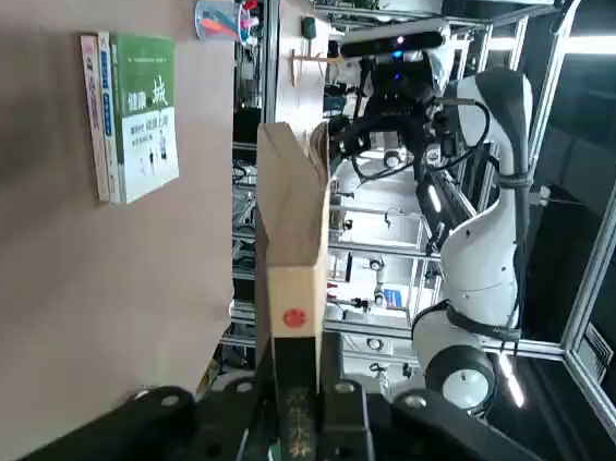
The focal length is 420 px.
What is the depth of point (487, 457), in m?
0.083
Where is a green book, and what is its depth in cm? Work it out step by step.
Position in the image: (142, 58)
Opposite edges: (141, 36), (147, 193)
Size in the image = √((147 − 141)² + (193 − 36)²) = 157 px
Physical size ≈ 23.6 cm
Distance from the camera = focal length × physical size / size in the image = 420 × 23.6 / 157 = 63.1 cm
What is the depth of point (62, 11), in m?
0.506
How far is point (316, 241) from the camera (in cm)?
10.1
